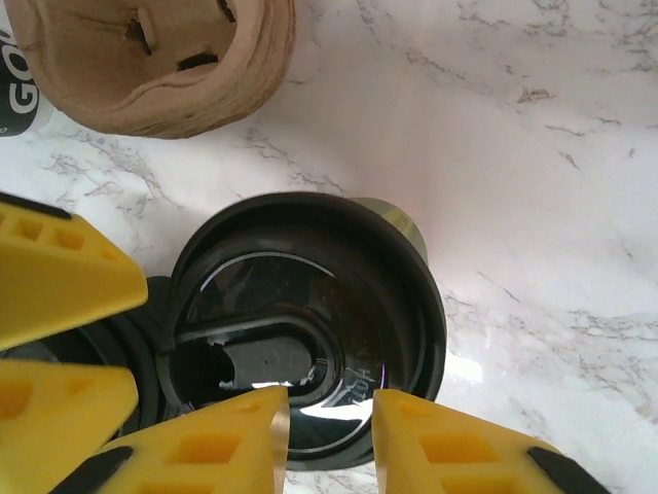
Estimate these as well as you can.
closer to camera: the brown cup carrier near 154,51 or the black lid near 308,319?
black lid
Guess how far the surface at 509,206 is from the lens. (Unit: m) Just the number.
0.198
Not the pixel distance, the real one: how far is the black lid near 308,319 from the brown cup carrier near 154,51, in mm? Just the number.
165
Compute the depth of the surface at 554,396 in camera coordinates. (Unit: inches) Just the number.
8.4
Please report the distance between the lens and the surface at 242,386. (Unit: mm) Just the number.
116
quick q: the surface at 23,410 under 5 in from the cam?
yes
